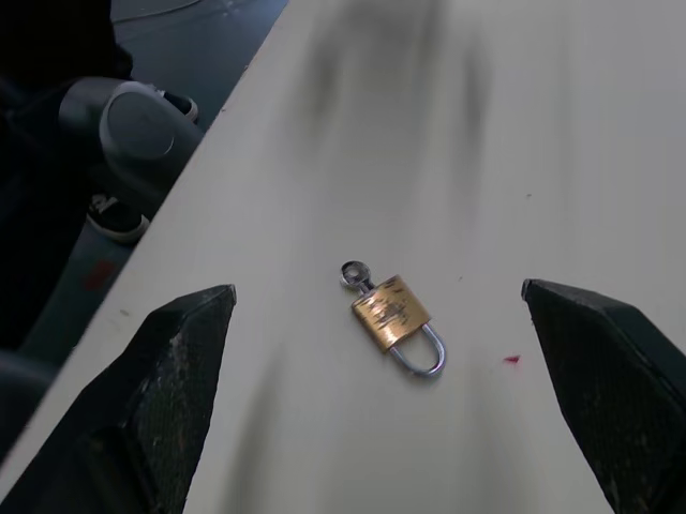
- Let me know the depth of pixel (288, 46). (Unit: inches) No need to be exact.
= 9
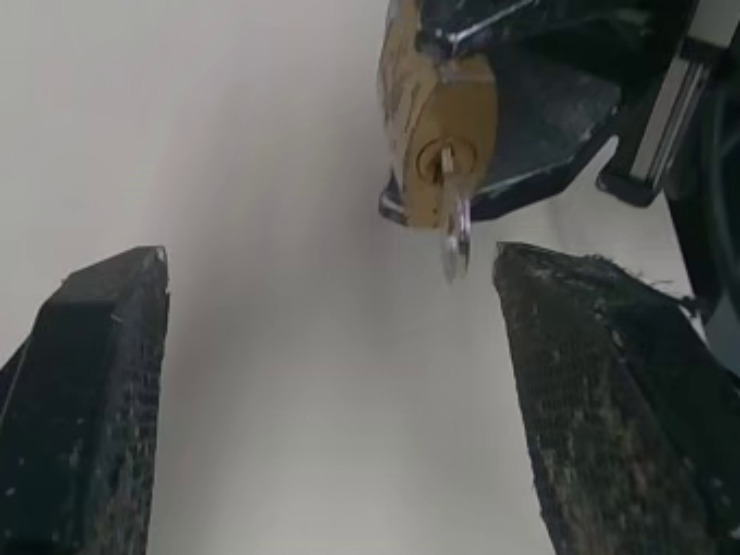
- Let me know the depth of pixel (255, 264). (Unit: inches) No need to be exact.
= 11
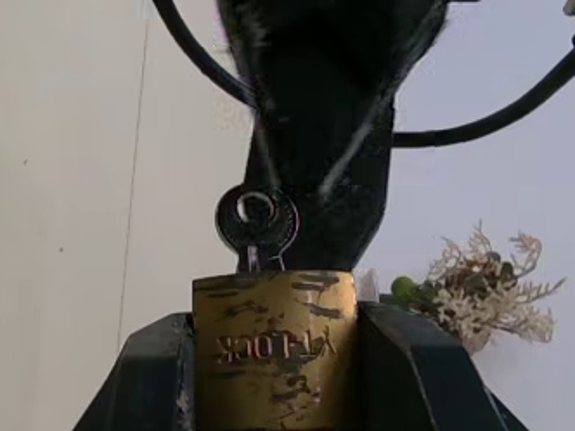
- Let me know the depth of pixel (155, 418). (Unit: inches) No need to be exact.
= 3
